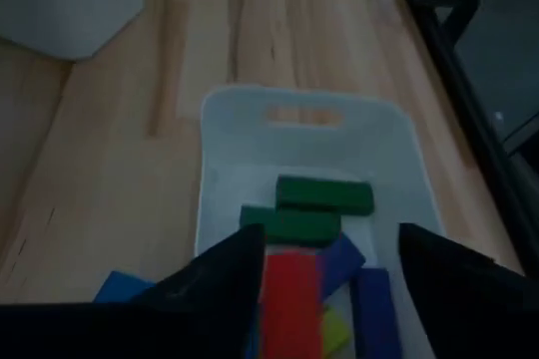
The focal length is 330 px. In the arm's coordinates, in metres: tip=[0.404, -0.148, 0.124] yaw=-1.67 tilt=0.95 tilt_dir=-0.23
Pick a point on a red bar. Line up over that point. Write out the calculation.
Red bar: at (290, 289)
Where the gripper would land: (290, 300)
Offset right in the picture ~ 0.000 m
Offset up in the picture ~ 0.007 m
Picture right, in the arm's axes = (cos(yaw), sin(yaw)) = (cos(-1.67), sin(-1.67)) = (-0.099, -0.995)
Picture up, in the arm's axes = (-sin(yaw), cos(yaw)) = (0.995, -0.099)
Move = offset right * picture right + offset up * picture up = 0.000 * (-0.099, -0.995) + 0.007 * (0.995, -0.099) = (0.007, -0.001) m
New position = tip + move = (0.404, -0.148) + (0.007, -0.001) = (0.411, -0.149) m
Length of the move = sqrt(0.007**2 + (-0.001)**2) = 0.007 m
Lined up to begin with (within 0.02 m)? 0.007 < 0.02, so yes
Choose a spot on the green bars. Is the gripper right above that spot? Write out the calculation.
Green bars: at (319, 203)
Where the gripper would land: (290, 300)
Offset right in the picture ~ 0.024 m
Offset up in the picture ~ 0.076 m
Picture right, in the arm's axes = (cos(yaw), sin(yaw)) = (cos(-1.67), sin(-1.67)) = (-0.099, -0.995)
Picture up, in the arm's axes = (-sin(yaw), cos(yaw)) = (0.995, -0.099)
Move = offset right * picture right + offset up * picture up = 0.024 * (-0.099, -0.995) + 0.076 * (0.995, -0.099) = (0.073, -0.031) m
New position = tip + move = (0.404, -0.148) + (0.073, -0.031) = (0.477, -0.179) m
Length of the move = sqrt(0.073**2 + (-0.031)**2) = 0.079 m
Lined up (within 0.02 m)? 0.079 >= 0.02, so no
